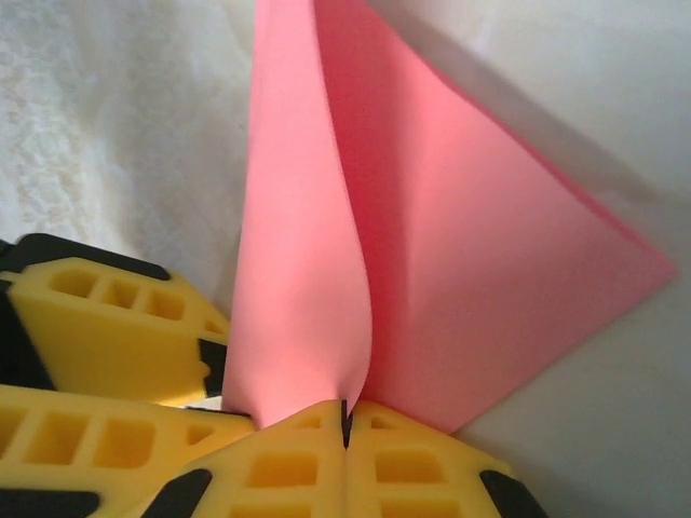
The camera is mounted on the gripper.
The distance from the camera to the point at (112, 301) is 4.6 in.
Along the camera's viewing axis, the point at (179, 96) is 4.9 in out.
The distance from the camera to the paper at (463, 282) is 2.7 in.
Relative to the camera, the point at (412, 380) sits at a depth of 3.1 in.
